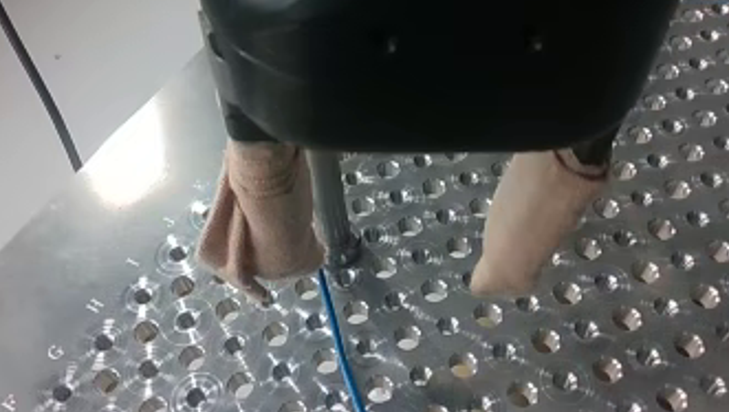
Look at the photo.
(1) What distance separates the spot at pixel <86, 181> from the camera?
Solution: 10.7 inches
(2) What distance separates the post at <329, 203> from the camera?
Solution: 8.5 inches
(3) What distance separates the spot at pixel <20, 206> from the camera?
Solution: 45.1 inches
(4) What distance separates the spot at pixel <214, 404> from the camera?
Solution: 8.4 inches
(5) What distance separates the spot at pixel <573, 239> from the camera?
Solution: 9.5 inches
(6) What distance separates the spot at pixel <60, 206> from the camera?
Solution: 10.4 inches
